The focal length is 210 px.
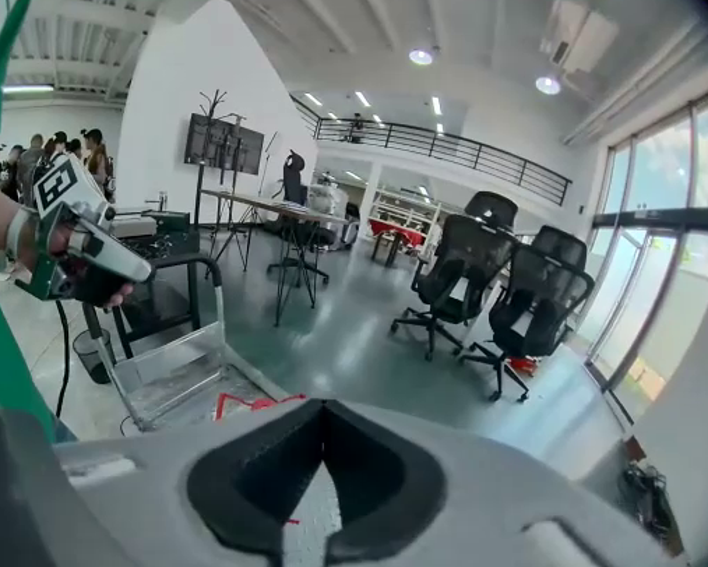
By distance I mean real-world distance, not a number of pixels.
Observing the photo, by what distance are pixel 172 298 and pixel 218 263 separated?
0.910 metres

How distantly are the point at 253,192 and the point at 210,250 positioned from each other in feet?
5.003

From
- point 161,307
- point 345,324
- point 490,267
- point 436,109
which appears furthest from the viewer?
point 436,109

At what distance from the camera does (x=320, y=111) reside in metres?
5.971

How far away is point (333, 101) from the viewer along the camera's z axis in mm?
5622

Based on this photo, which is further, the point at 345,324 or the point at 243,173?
the point at 243,173

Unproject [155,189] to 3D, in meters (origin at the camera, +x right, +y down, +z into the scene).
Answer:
(-2.466, -1.260, 1.883)

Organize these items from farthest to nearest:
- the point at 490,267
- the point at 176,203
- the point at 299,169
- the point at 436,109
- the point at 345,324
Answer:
the point at 436,109, the point at 176,203, the point at 299,169, the point at 345,324, the point at 490,267

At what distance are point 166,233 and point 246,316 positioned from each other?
73.1 cm

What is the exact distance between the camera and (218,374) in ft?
2.926

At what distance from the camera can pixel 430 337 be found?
1.609 meters

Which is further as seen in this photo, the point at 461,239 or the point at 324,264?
the point at 324,264

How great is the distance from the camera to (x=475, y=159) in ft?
16.091

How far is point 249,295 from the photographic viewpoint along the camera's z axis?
5.116ft

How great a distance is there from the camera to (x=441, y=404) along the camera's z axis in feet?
3.667

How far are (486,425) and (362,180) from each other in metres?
6.916

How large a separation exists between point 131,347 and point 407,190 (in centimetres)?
734.3

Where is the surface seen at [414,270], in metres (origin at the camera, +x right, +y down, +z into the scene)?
(1.222, -0.272, 4.281)

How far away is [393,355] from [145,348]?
1.753 m

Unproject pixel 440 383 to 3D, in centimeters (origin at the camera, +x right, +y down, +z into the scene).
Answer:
(58.9, 65.2, 129.3)

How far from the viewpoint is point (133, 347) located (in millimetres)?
959

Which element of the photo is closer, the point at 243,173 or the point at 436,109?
the point at 243,173

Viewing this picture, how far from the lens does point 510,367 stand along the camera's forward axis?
4.914 feet
